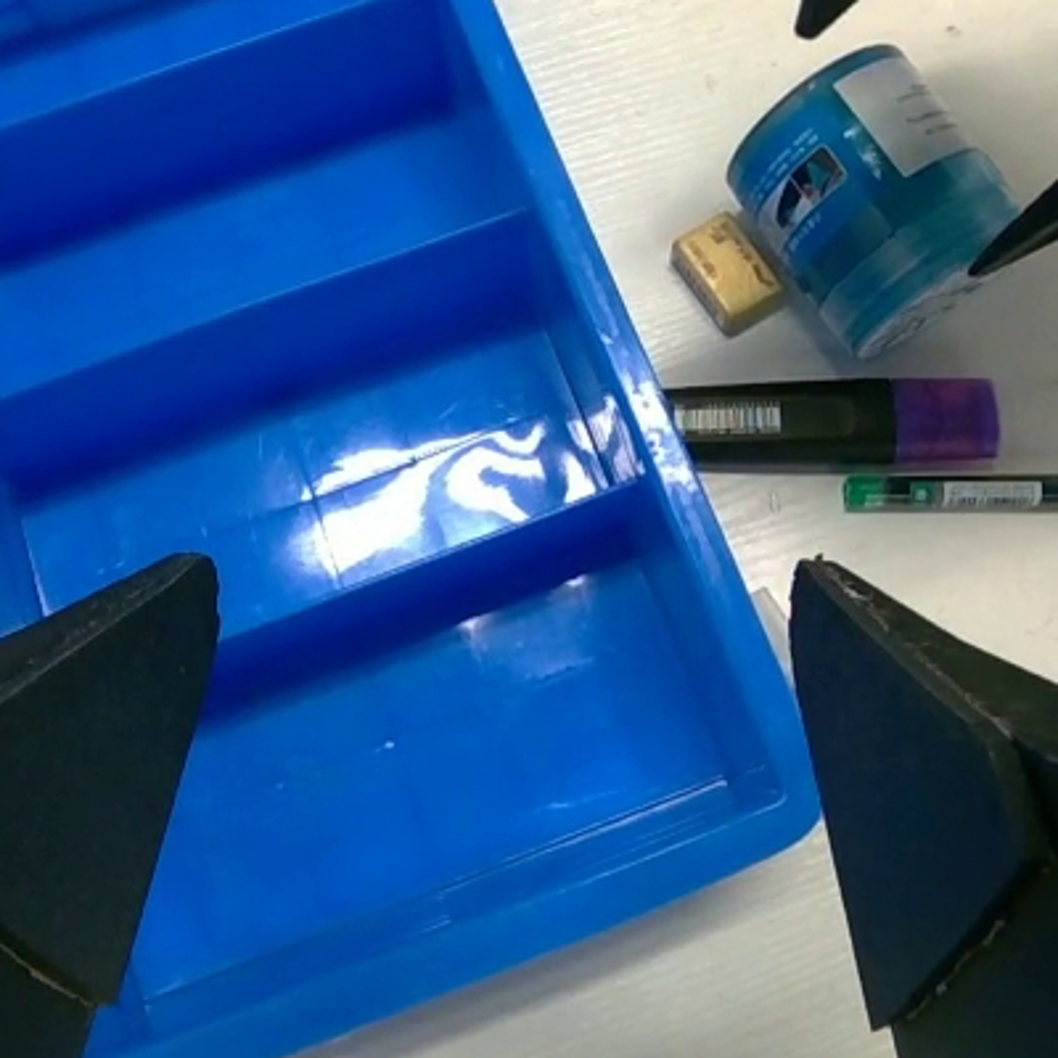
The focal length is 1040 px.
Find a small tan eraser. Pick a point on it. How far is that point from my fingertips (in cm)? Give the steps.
Where the fingertips would meet: pixel (498, 579), depth ≈ 14.9 cm
Small tan eraser: pixel (718, 260), depth ≈ 33.7 cm
Ahead = object depth - fingertip depth = 33.7 - 14.9 = 18.8 cm
Right of the fingertips ≈ 6.5 cm
Down from the fingertips ≈ -8.2 cm
Total distance = √(ahead² + right² + down²) = √(18.8² + 6.5² + (-8.2)²) = 21.5 cm
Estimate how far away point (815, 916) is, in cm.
29.6
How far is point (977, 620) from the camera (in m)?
0.316
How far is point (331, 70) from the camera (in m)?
0.330
